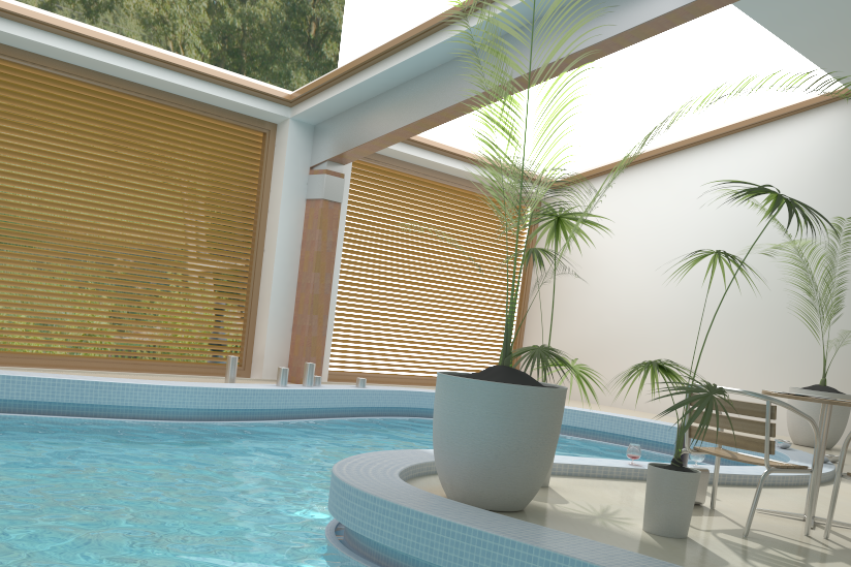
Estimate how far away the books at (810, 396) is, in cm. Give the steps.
Endpoints: (775, 393), (838, 398)
True size ≈ 36.6 cm
Apparent size = √((838 − 775)² + (398 − 393)²) = 63 px
Focal length ≈ 920 px
Distance = focal length × true size / apparent size = 920 × 36.6 / 63 = 534.5 cm
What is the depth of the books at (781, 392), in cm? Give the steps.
Endpoints: (761, 392), (801, 395)
True size ≈ 23.6 cm
Apparent size = √((801 − 761)² + (395 − 392)²) = 40 px
Distance = focal length × true size / apparent size = 920 × 23.6 / 40 = 542.8 cm
